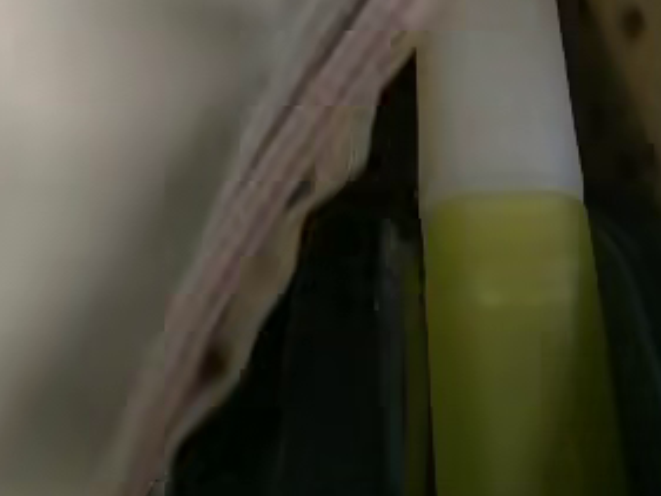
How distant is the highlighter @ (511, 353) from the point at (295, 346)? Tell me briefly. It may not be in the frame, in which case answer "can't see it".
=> The distance is about 1.8 cm.
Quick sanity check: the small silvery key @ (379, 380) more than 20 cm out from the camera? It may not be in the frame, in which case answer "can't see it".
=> can't see it
